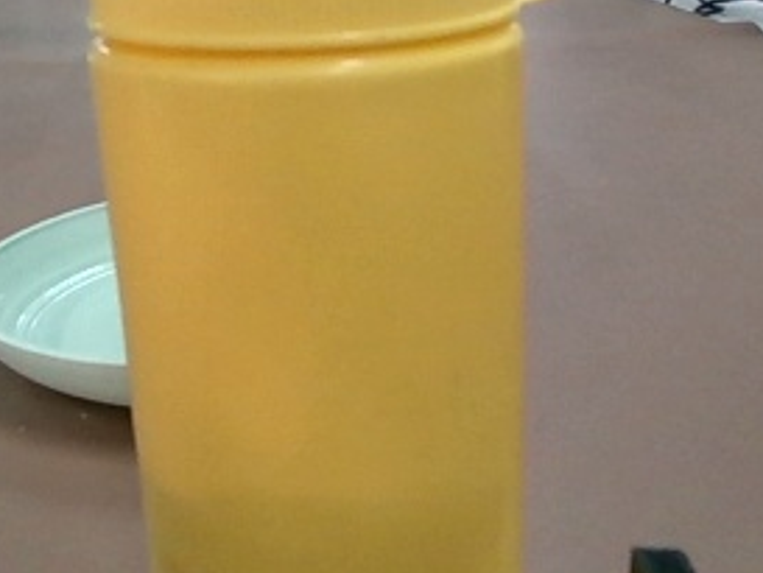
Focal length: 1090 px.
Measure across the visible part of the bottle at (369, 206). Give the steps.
Physical size ≈ 5.7 cm
Endpoints: (110, 206), (521, 206)
Apparent size = 521 - 110 = 411 px
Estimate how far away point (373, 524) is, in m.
0.15
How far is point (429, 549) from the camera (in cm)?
15.7
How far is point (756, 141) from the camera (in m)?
0.65
